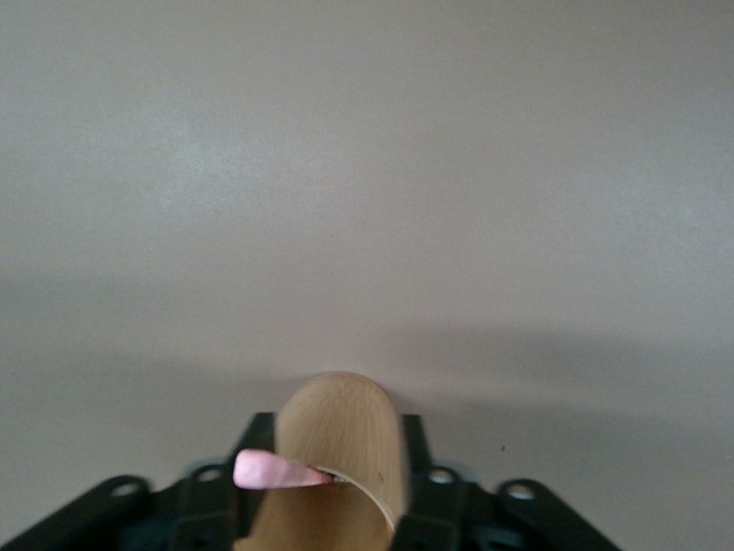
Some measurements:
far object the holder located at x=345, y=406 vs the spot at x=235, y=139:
the spot at x=235, y=139
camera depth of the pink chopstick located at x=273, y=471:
14.4 centimeters
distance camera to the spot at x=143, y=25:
29.0 centimeters
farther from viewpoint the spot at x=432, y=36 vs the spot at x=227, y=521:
the spot at x=432, y=36
